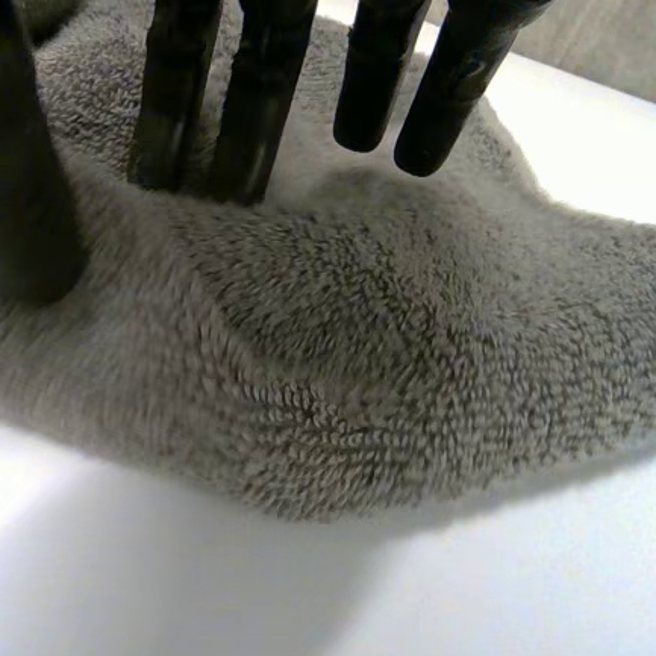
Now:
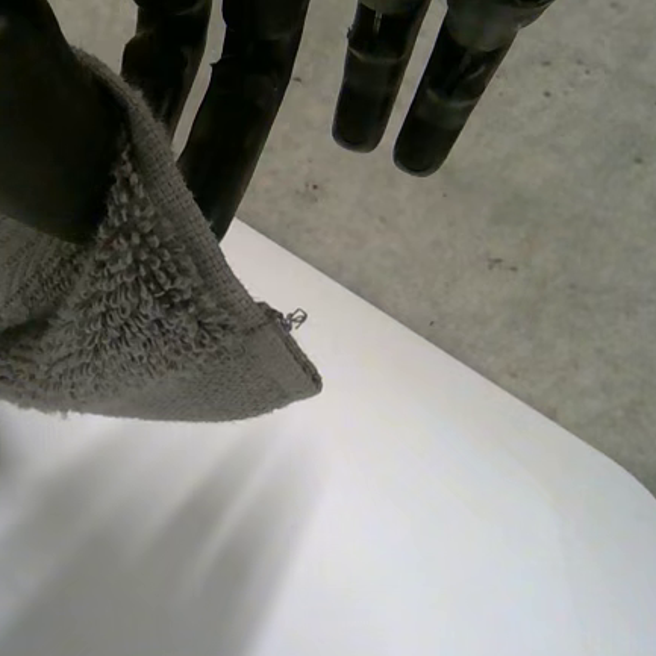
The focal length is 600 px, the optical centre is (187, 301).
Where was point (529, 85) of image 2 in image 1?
out of view
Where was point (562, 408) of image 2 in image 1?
out of view
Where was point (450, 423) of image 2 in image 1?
out of view
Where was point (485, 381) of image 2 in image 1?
out of view
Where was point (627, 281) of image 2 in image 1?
out of view
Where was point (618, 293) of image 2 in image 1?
out of view
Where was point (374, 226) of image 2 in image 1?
out of view
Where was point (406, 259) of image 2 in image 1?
out of view
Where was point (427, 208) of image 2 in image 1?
out of view
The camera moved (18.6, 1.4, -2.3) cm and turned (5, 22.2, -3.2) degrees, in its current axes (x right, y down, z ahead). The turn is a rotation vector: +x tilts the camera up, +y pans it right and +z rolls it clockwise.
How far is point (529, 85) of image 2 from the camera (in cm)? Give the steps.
Same point in image 1: out of view, so can't triangulate
Depth ~ 56.1 cm
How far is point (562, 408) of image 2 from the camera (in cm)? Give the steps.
Same point in image 1: out of view, so can't triangulate
Depth ~ 61.0 cm
